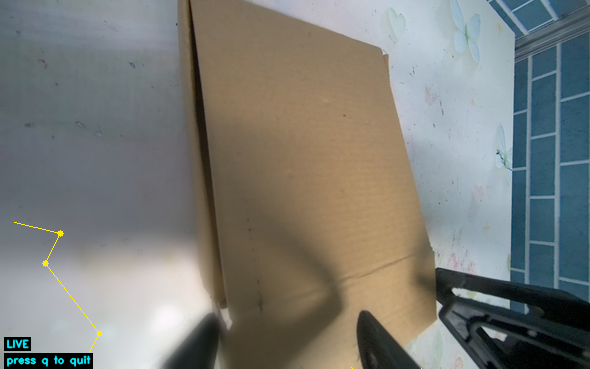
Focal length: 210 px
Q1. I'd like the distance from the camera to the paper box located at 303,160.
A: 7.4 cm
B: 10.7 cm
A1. B: 10.7 cm

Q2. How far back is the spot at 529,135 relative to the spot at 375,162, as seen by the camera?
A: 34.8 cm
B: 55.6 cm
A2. A: 34.8 cm

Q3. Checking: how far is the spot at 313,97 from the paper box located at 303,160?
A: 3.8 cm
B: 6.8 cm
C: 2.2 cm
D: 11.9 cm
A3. A: 3.8 cm

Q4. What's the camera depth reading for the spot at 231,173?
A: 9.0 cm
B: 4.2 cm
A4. A: 9.0 cm

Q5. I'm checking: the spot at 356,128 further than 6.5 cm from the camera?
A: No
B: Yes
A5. B: Yes

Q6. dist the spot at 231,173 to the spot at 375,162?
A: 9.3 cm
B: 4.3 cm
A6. A: 9.3 cm

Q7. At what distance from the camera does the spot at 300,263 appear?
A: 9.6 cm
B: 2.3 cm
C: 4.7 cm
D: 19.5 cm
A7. A: 9.6 cm

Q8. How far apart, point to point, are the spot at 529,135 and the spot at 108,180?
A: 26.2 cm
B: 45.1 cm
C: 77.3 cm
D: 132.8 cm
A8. C: 77.3 cm

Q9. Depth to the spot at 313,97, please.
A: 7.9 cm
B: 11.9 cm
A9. B: 11.9 cm

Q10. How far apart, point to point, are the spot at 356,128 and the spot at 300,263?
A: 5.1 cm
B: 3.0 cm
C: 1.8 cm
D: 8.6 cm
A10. D: 8.6 cm

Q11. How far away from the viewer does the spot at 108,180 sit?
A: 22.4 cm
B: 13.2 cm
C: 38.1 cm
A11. B: 13.2 cm

